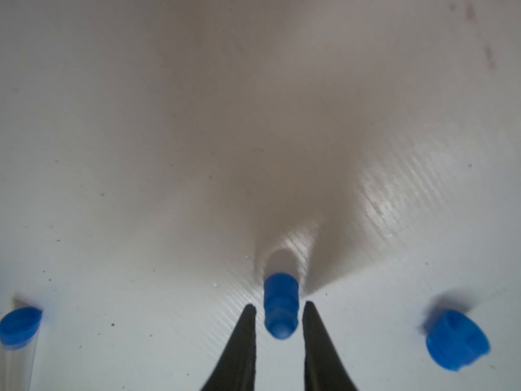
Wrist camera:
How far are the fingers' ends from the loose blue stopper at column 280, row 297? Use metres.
0.010 m
